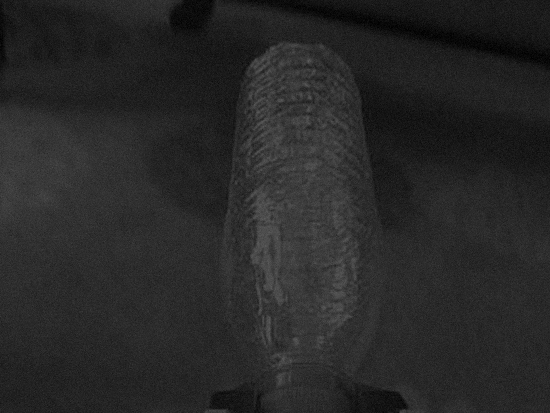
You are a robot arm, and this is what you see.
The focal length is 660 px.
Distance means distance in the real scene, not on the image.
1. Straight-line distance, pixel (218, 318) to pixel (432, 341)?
19.0 cm
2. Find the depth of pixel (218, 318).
56.4 cm
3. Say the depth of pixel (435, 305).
63.1 cm
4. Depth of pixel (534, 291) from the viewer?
68.1 cm
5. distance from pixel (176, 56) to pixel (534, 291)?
90.0 cm
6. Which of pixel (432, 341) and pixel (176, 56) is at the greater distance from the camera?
Pixel (176, 56)
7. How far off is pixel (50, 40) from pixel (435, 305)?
100.2 cm
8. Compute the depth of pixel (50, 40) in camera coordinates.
131.5 cm
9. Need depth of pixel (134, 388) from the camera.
47.1 cm
